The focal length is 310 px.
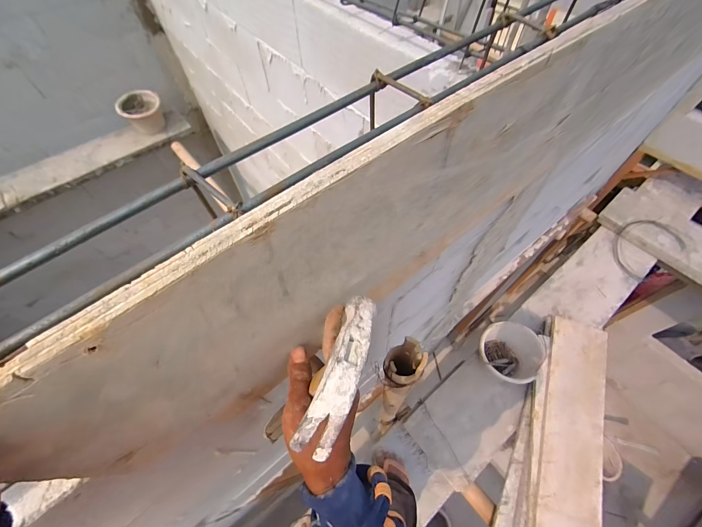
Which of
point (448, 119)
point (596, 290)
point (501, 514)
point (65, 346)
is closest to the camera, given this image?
point (65, 346)

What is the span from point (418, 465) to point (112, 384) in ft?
4.540

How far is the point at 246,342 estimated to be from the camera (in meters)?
0.246

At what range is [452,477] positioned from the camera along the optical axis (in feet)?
3.939

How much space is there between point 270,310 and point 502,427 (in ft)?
4.626

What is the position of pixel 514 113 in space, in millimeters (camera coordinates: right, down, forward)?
(150, -138, 283)

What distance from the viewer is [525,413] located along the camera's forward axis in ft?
4.193

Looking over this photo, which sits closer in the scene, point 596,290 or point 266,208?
point 266,208

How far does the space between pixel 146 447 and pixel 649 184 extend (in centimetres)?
284.9

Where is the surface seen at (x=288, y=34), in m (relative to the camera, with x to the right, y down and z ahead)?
(-0.198, -0.722, 0.970)

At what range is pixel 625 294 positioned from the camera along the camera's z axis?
5.325 feet

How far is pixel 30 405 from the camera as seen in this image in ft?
0.484

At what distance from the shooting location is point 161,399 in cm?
21.9

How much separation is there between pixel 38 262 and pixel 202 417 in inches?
7.02

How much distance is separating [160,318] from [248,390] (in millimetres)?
175

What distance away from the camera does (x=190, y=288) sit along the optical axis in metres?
0.164

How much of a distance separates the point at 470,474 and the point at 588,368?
2.165ft

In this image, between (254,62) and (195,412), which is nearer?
(195,412)

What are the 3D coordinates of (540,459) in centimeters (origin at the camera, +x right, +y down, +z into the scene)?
(72.7, 74.9, 118.0)

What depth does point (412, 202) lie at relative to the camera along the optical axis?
0.273 m

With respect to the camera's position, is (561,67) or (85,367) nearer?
(85,367)

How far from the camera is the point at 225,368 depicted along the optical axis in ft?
0.824

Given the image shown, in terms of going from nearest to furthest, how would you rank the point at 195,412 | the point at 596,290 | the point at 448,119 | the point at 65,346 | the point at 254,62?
the point at 65,346 < the point at 448,119 < the point at 195,412 < the point at 254,62 < the point at 596,290
